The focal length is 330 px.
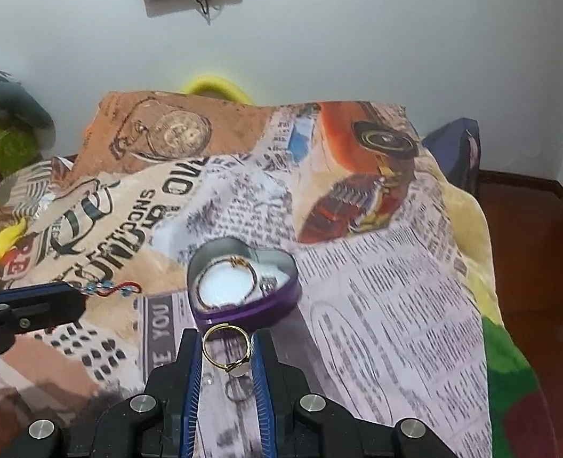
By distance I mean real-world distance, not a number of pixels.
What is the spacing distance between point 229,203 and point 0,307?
11.84 inches

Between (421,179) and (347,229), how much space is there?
0.192 metres

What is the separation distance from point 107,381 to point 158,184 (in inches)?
10.80

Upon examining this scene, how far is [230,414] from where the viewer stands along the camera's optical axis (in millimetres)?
194

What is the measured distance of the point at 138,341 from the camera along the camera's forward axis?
0.811ft

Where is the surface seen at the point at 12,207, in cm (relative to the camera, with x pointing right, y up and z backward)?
(-85.1, 9.2, -79.7)

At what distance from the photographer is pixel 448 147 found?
1243 millimetres

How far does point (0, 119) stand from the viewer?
1.099 metres

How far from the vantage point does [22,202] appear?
0.824 m

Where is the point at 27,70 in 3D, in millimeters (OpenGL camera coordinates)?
(-1241, 875, -1178)

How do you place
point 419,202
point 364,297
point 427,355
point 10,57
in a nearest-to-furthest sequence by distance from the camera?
1. point 427,355
2. point 364,297
3. point 419,202
4. point 10,57

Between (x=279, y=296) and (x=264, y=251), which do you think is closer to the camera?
(x=279, y=296)

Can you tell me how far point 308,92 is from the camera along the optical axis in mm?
1362

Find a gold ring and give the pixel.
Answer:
(226, 348)

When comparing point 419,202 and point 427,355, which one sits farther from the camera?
point 419,202

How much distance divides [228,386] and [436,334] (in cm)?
17.5

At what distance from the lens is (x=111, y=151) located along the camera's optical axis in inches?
23.09

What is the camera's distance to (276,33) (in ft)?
3.940
